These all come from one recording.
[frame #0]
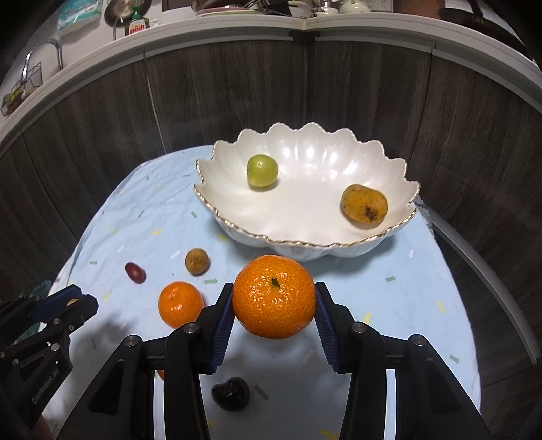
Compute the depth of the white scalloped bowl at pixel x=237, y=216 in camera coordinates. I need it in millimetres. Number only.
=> 257
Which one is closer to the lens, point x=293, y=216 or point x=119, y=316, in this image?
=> point x=119, y=316
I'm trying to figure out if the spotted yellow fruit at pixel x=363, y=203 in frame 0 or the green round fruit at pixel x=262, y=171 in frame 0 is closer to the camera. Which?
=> spotted yellow fruit
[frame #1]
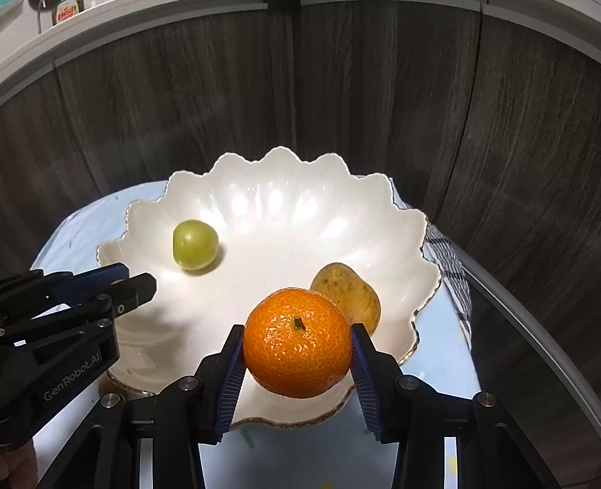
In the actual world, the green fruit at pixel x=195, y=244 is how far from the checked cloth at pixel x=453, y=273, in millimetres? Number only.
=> 261
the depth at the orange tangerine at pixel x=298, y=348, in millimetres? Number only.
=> 90
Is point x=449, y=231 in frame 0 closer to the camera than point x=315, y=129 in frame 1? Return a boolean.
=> true
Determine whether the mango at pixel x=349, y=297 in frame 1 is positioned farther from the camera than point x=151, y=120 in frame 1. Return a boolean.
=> false
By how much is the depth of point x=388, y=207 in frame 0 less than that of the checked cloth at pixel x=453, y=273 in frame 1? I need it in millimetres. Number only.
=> 40
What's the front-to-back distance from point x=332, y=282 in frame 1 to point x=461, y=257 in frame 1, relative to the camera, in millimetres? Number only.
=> 138
